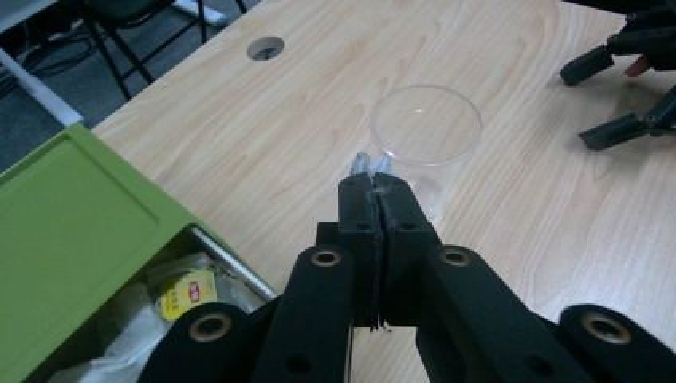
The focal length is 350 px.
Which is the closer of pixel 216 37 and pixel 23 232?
pixel 23 232

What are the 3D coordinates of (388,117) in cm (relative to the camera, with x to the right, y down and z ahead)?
(3.5, -5.3, 24.5)

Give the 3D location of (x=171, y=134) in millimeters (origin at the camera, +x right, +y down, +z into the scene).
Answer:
(-184, -63, 379)

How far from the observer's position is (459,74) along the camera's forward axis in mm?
378

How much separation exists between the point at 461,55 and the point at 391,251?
0.38 meters

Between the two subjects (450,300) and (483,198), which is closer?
(450,300)

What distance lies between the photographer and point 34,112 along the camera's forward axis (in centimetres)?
146.3

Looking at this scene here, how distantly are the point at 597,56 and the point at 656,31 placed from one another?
41 mm

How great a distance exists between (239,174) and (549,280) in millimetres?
277

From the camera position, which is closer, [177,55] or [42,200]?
[42,200]

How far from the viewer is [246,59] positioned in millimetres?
437

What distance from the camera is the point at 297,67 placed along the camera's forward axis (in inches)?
16.36

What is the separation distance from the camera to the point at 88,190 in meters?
0.18

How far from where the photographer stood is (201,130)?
14.87 inches

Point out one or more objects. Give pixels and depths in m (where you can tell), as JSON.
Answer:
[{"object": "green box", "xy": [70, 209], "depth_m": 0.177}, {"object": "clear round cup", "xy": [426, 131]}, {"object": "yellow tag", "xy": [190, 291], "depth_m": 0.214}]

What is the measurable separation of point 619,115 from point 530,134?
8.5 centimetres

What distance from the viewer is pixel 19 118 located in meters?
1.46

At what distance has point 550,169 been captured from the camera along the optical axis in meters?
0.30
